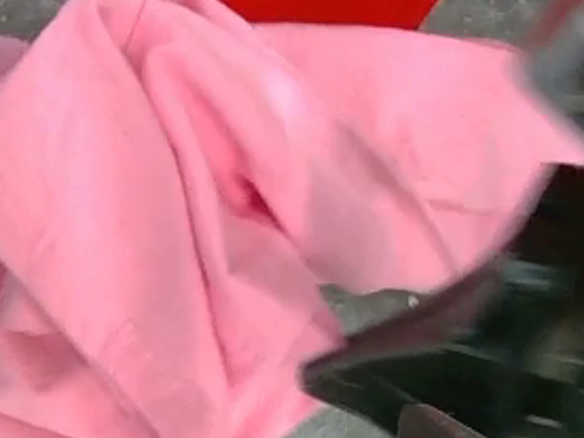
Input: In the actual world, the spot at pixel (x=183, y=204) is how far from the spot at pixel (x=161, y=269)? Report lengths in centimeters. Digits only.
Output: 2.3
Input: From this vantage point, how far off is the spot at pixel (x=183, y=204)? Report lengths in centimeters. Digits only.
Output: 28.2
Input: distance from camera to the spot at pixel (x=161, y=269)? Report lengths in centimeters. Digits only.
Output: 27.9
Input: Report the depth value at the spot at pixel (x=576, y=191). Report lengths in centimeters. Digits only.
Output: 23.1
Input: What's the camera depth reading for the spot at pixel (x=51, y=9)? Report lengths in centimeters. Digits only.
Output: 38.3
Input: Assess if the spot at pixel (x=244, y=187) is at a larger distance from the camera than the spot at pixel (x=9, y=155). Write 1 for yes and 0 for no.
Output: 1
